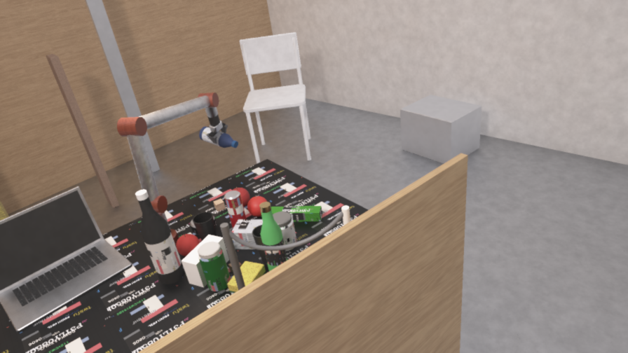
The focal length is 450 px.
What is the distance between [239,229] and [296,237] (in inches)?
7.37

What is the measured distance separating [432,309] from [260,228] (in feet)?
1.806

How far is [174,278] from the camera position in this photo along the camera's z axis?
4.358 ft

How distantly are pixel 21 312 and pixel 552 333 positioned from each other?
72.78 inches

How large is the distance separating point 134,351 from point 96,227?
23.06 inches

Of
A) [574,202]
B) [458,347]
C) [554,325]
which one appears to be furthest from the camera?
[574,202]

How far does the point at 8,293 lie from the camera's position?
1374mm

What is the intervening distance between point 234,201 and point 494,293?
124.0 centimetres

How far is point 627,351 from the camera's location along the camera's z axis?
1629mm

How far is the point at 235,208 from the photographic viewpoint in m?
1.481

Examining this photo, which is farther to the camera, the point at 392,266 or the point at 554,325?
the point at 554,325

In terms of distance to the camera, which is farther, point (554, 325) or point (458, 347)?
point (554, 325)

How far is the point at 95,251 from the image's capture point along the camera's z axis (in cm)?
151.2

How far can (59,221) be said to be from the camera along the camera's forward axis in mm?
1466

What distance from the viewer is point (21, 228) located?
139.2 cm

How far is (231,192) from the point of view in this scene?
4.903 ft

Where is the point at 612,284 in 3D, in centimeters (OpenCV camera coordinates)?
(128.0, 46.5, 191.1)

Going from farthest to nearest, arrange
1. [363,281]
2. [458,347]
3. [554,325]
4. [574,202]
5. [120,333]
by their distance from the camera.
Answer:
[574,202] > [554,325] > [458,347] > [120,333] > [363,281]

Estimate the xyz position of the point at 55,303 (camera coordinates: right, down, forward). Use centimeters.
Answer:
(-76.0, 37.3, 130.5)

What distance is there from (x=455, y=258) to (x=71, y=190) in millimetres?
1234

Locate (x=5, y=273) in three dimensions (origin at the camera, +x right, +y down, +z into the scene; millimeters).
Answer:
(-957, 301, 1382)

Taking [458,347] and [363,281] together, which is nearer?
[363,281]

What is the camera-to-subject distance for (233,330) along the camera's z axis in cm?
79.6
